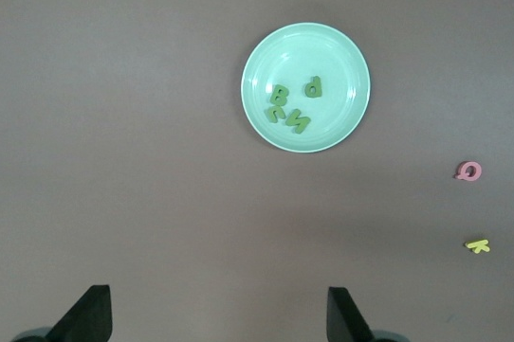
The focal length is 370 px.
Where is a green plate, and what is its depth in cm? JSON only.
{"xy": [335, 58], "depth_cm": 58.1}
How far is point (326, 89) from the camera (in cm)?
59.0
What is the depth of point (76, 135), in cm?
63.2
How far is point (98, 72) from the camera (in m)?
0.613
